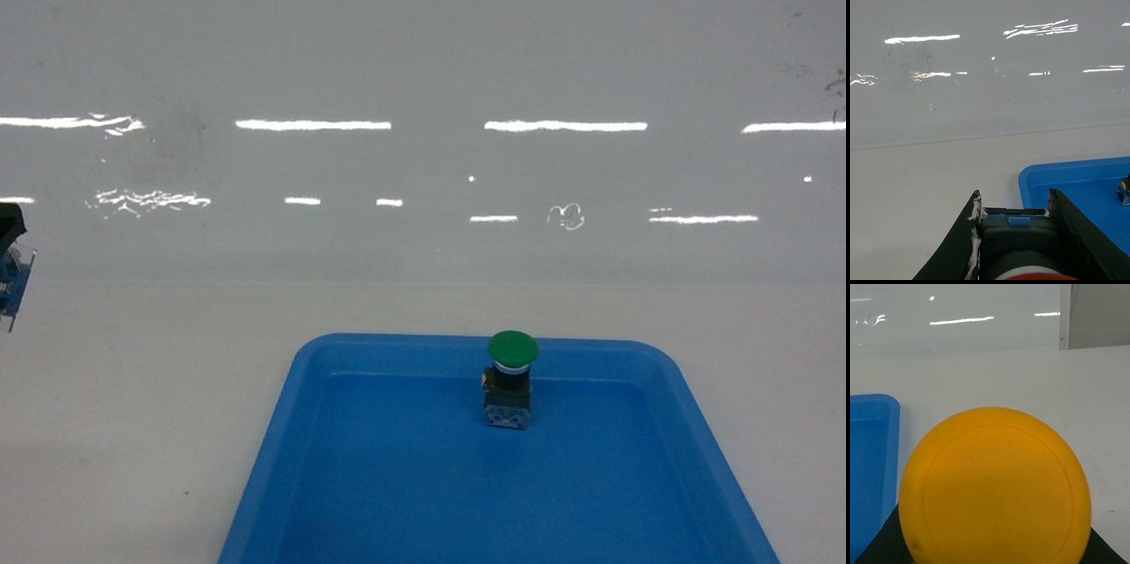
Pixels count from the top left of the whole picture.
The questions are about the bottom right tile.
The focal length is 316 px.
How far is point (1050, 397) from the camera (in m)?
0.500
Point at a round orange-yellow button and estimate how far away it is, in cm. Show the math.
Pixel: (995, 495)
Edge pixels: (899, 496), (1090, 496)
Size in the image = 1090 - 899 = 191 px
Real size ~ 4.0 cm
Depth = focal length * real size / size in the image = 316 * 4.0 / 191 = 6.6 cm
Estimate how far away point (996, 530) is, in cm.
6.2
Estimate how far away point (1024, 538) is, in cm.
6.2
